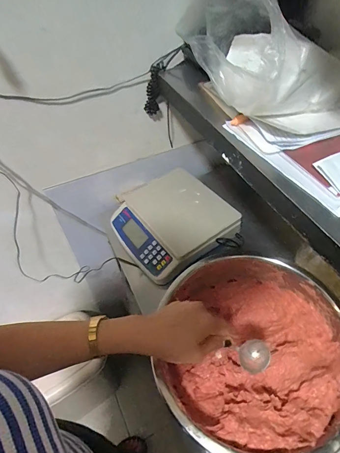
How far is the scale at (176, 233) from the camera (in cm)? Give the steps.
Endpoints: (128, 256), (217, 194)
Real size ≈ 24.3 cm
Size in pixels = √((217 − 128)² + (256 − 194)²) = 108 px
Focal length ≈ 300 px
Depth = focal length × real size / size in pixels = 300 × 24.3 / 108 = 67.5 cm
